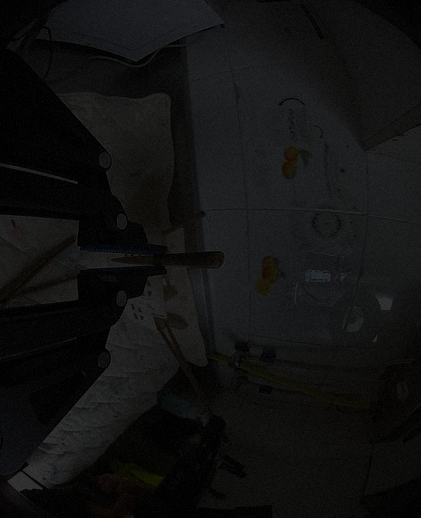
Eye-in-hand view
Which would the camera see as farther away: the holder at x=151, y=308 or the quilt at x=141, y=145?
quilt
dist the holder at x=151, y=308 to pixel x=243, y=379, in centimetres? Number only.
42
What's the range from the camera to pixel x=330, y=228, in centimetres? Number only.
33
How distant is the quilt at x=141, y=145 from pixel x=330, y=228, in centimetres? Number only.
44
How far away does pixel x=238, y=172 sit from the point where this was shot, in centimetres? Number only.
38
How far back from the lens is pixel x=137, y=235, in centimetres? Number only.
9
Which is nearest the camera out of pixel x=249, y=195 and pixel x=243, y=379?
pixel x=249, y=195
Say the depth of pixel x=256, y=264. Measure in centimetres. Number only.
43
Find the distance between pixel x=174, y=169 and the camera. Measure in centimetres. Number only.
40
